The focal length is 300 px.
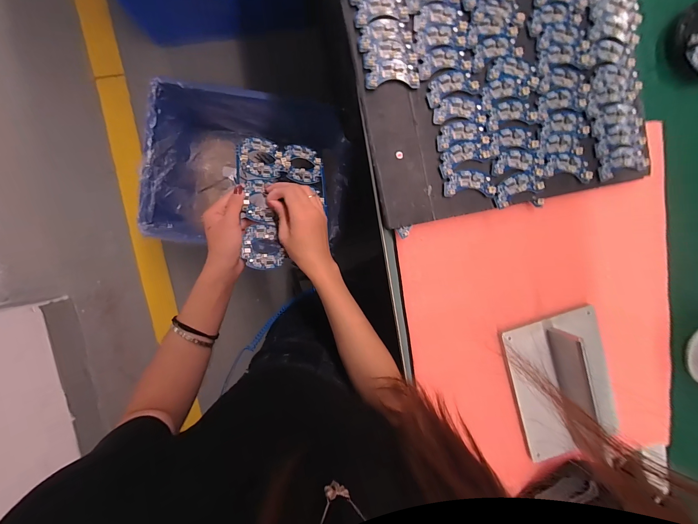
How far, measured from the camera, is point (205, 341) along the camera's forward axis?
398mm

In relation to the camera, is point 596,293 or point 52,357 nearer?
point 596,293

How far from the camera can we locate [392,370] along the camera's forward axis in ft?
1.386

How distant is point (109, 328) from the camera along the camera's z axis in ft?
3.628

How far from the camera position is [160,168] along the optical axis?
817 millimetres

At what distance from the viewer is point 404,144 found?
0.384 meters

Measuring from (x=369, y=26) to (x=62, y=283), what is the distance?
1.312m

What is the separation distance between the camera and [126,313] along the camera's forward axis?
1138 mm

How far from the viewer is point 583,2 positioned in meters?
0.375

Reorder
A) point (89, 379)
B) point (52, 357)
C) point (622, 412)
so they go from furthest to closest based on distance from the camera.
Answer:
point (89, 379) > point (52, 357) > point (622, 412)

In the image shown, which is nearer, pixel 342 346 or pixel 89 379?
pixel 342 346

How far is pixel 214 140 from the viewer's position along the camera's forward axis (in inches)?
41.05

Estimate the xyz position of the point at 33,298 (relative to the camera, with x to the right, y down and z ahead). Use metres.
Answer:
(-1.104, 0.128, 1.058)

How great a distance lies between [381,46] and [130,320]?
125.7 centimetres

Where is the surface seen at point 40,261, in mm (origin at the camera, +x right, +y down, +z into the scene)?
(-1085, -3, 1065)

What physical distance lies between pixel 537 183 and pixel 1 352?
129.0 cm

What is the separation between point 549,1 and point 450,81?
0.158m

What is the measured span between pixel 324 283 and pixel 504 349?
26.9 cm

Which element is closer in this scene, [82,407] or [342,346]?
[342,346]

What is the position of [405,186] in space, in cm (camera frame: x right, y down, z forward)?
(7.3, -9.7, 38.7)

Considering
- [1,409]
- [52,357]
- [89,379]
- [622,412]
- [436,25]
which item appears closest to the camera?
[436,25]

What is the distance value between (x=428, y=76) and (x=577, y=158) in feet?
0.716

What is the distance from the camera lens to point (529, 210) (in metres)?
0.416
